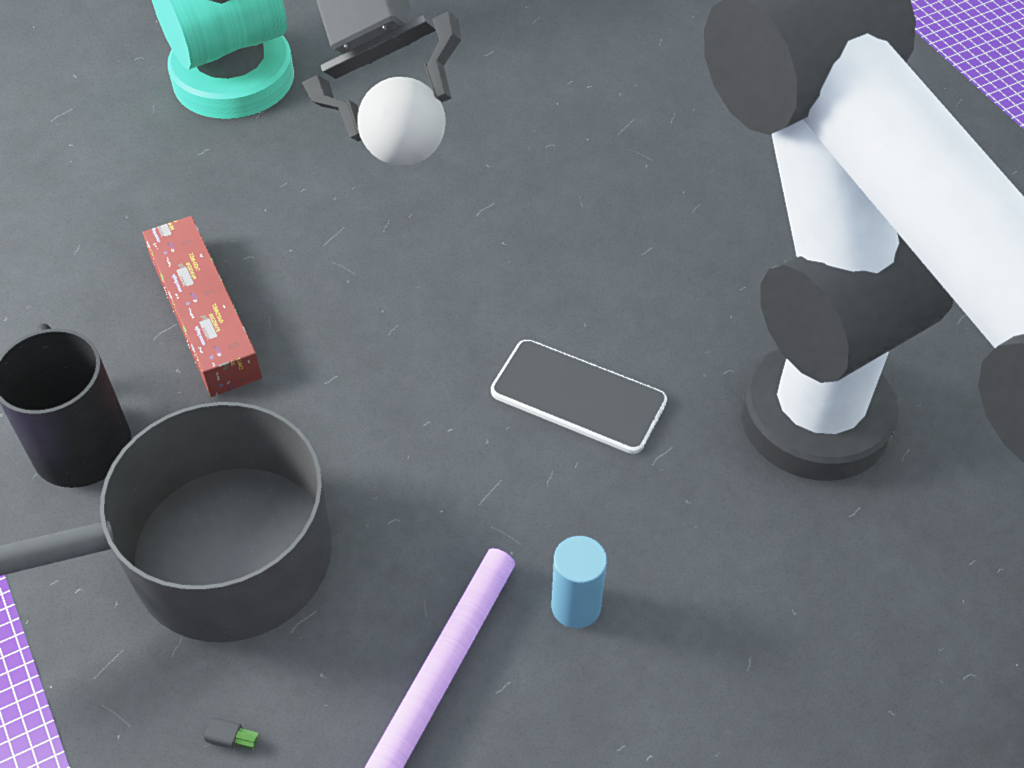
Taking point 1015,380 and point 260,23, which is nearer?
point 1015,380

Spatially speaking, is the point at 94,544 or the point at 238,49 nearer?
the point at 94,544

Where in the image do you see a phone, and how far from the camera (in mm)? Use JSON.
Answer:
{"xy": [580, 396], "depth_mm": 1172}

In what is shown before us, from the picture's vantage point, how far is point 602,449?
114.8 centimetres

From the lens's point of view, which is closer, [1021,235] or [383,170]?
[1021,235]

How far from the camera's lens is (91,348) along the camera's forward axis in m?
1.080

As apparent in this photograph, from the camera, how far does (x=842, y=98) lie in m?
0.892

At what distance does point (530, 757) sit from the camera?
98.3 cm

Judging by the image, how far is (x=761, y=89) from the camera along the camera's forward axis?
91.9cm

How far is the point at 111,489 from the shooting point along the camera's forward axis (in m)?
1.024

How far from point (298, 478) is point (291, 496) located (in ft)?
0.058

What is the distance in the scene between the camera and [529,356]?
1200 mm

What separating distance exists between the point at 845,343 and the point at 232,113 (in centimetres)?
73.5

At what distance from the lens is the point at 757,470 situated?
1.135m

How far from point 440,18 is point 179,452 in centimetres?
41.5

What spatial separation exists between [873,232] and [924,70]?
0.569m

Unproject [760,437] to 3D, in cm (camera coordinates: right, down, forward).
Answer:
(21.5, 4.6, 112.7)

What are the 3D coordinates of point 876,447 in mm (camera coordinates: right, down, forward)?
(310, 54, 1110)

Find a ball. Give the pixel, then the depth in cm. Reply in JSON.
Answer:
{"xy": [401, 121], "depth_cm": 96.5}
